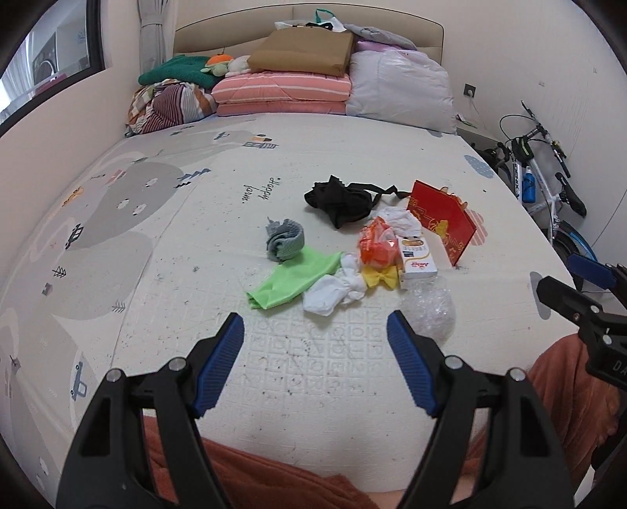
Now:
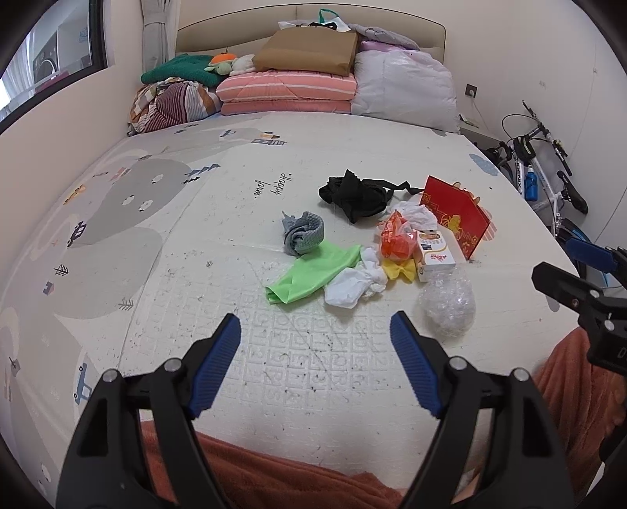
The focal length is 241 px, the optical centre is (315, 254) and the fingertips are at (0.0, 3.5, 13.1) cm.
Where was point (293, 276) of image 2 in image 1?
[274, 282]
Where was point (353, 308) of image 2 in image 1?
[329, 315]
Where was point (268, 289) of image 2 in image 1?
[249, 295]
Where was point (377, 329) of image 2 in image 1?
[355, 335]
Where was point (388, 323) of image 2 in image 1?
[366, 331]
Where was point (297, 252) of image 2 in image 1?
[279, 258]
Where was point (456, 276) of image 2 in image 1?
[436, 285]
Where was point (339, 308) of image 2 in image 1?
[316, 315]
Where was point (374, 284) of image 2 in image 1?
[353, 291]
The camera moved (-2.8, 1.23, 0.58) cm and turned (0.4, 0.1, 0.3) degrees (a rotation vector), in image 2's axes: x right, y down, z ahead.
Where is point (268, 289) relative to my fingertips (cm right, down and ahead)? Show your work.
Match in image 1: (249, 295)
Lens distortion: too large to triangulate
Depth ≈ 30.7 cm
Right of the camera ≈ -6.1 cm
Down from the camera ≈ 4.6 cm
From the fingertips = (right, down, depth) - fingertips = (-6.1, 4.6, 30.7) - (0.0, 3.5, 13.1) = (-6.1, 1.1, 17.6) cm
Is that point where the fingertips would close? no
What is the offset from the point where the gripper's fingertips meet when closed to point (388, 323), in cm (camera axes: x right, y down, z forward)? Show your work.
Match in image 1: (366, 331)
Lens distortion: too large to triangulate
Depth ≈ 29.6 cm
Right of the camera ≈ 9.5 cm
Down from the camera ≈ 9.1 cm
From the fingertips = (right, down, depth) - fingertips = (9.5, 9.1, 29.6) - (0.0, 3.5, 13.1) = (9.5, 5.6, 16.5) cm
Is that point where the fingertips would close? no
